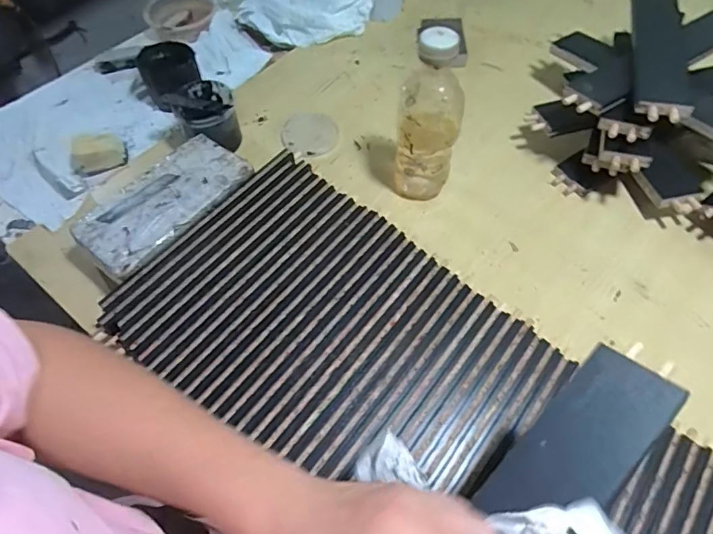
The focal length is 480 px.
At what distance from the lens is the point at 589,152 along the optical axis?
61.9 centimetres

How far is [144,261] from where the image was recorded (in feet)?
1.679

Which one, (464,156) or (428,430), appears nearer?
(428,430)

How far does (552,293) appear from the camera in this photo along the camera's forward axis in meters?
0.561

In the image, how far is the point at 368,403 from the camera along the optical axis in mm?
438

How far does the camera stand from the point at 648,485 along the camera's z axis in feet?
1.303

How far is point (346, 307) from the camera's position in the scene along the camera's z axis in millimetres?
492

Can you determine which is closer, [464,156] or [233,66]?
[464,156]

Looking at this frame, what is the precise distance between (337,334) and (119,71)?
610mm

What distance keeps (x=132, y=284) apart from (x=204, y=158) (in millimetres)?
179

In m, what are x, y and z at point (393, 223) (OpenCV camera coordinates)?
(0.044, -0.051, 0.555)

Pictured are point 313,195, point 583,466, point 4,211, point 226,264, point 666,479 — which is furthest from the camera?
point 4,211

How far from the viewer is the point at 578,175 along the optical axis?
2.073 feet

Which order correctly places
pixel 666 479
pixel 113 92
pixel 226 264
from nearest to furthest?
pixel 666 479, pixel 226 264, pixel 113 92

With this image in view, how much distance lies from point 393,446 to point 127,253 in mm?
355

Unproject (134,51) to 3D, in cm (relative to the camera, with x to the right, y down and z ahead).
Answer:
(-37.5, -36.4, 80.4)

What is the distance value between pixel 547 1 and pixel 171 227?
2.562 feet

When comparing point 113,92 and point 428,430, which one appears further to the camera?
point 113,92

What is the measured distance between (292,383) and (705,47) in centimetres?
67.6

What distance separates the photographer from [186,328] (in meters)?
0.479

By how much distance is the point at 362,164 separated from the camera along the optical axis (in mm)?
674

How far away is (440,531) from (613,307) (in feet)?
1.345

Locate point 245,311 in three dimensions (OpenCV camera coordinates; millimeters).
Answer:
(-115, 46, 492)
